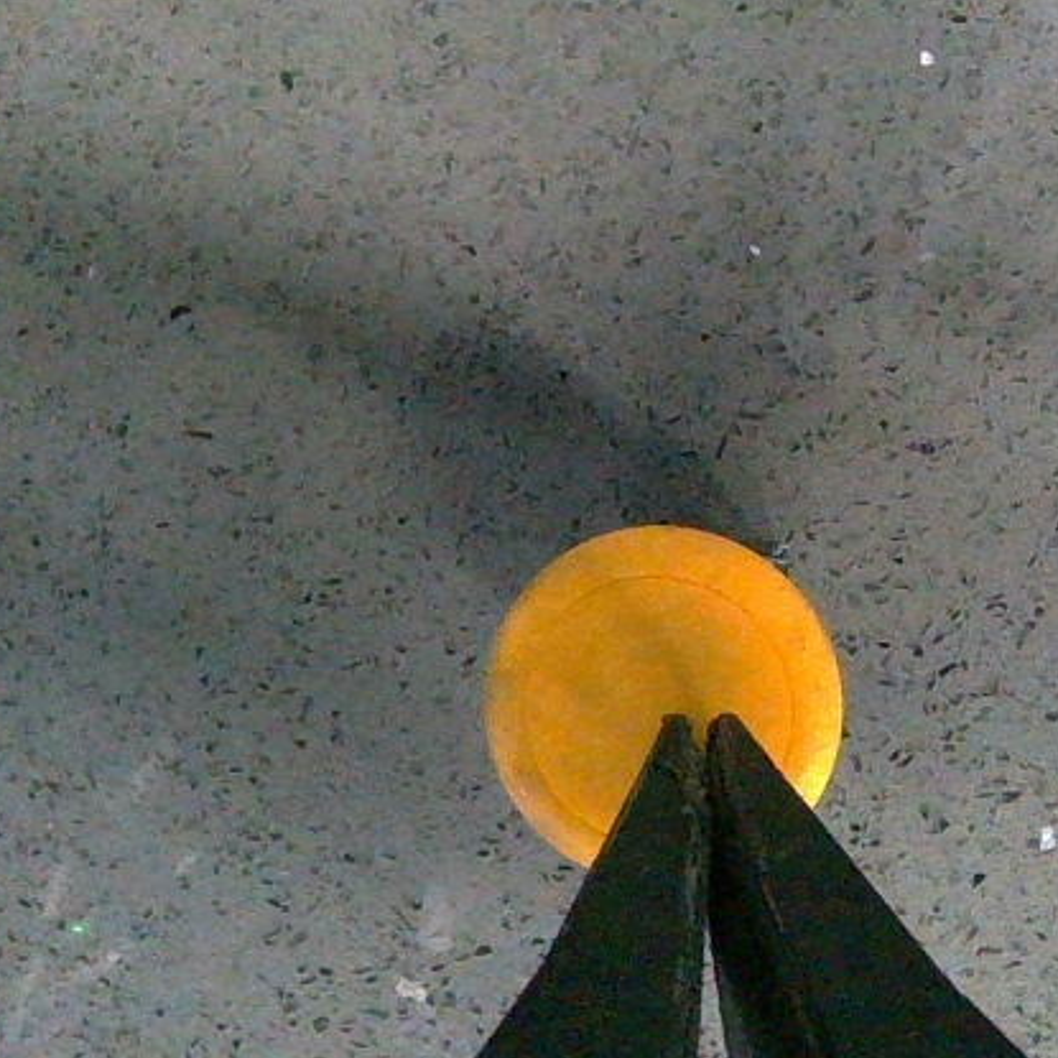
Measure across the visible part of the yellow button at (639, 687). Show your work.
Real size ≈ 3.6 cm
Opposite edges: (488, 728), (828, 636)
Size in pixels = √((828 - 488)² + (728 - 636)²) = 352 px
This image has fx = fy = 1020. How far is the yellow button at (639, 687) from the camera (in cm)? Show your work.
Distance from the camera = focal length × real size / size in pixels = 1020 × 3.6 / 352 = 10.4 cm
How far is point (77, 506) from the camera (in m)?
0.185
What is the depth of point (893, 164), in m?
0.172
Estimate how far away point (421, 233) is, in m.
0.181
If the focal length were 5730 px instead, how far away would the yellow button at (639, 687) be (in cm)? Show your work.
Distance from the camera = focal length × real size / size in pixels = 5730 × 3.6 / 352 = 58.6 cm
